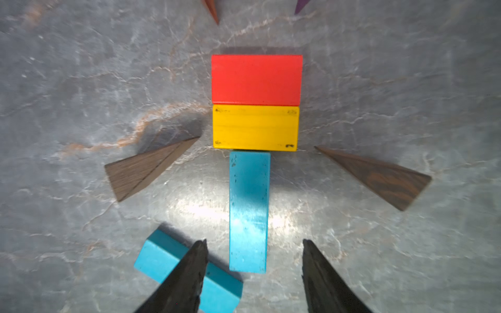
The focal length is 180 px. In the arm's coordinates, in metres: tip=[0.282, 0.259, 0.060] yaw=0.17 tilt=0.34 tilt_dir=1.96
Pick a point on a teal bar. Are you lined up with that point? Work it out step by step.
Teal bar: pixel (249, 164)
Spot straight below the gripper: (255, 219)
Error right in the picture ≈ -0.003 m
Error up in the picture ≈ 0.039 m
Picture right, in the arm's axes = (cos(yaw), sin(yaw)) = (cos(0.17), sin(0.17)) = (0.986, 0.169)
Picture up, in the arm's axes = (-sin(yaw), cos(yaw)) = (-0.169, 0.986)
Move = error right · picture right + error up · picture up = -0.003 · (0.986, 0.169) + 0.039 · (-0.169, 0.986) = (-0.010, 0.038) m
Target = tip + move = (0.282, 0.259) + (-0.010, 0.038) = (0.272, 0.297) m
Length of the move = √((-0.010)² + 0.038²) = 0.039 m
Lined up (within 0.02 m)? 0.039 ≥ 0.02, so no
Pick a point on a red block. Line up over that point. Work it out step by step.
Red block: pixel (251, 79)
Spot straight below the gripper: (255, 219)
Error right in the picture ≈ -0.003 m
Error up in the picture ≈ 0.093 m
Picture right, in the arm's axes = (cos(yaw), sin(yaw)) = (cos(0.17), sin(0.17)) = (0.986, 0.169)
Picture up, in the arm's axes = (-sin(yaw), cos(yaw)) = (-0.169, 0.986)
Move = error right · picture right + error up · picture up = -0.003 · (0.986, 0.169) + 0.093 · (-0.169, 0.986) = (-0.019, 0.091) m
Target = tip + move = (0.282, 0.259) + (-0.019, 0.091) = (0.263, 0.350) m
Length of the move = √((-0.019)² + 0.091²) = 0.093 m
Lined up before the move (within 0.02 m)? 0.093 ≥ 0.02, so no
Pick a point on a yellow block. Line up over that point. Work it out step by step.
Yellow block: pixel (248, 127)
Spot straight below the gripper: (255, 219)
Error right in the picture ≈ -0.005 m
Error up in the picture ≈ 0.063 m
Picture right, in the arm's axes = (cos(yaw), sin(yaw)) = (cos(0.17), sin(0.17)) = (0.986, 0.169)
Picture up, in the arm's axes = (-sin(yaw), cos(yaw)) = (-0.169, 0.986)
Move = error right · picture right + error up · picture up = -0.005 · (0.986, 0.169) + 0.063 · (-0.169, 0.986) = (-0.016, 0.061) m
Target = tip + move = (0.282, 0.259) + (-0.016, 0.061) = (0.266, 0.320) m
Length of the move = √((-0.016)² + 0.061²) = 0.063 m
Lined up before the move (within 0.02 m)? 0.063 ≥ 0.02, so no
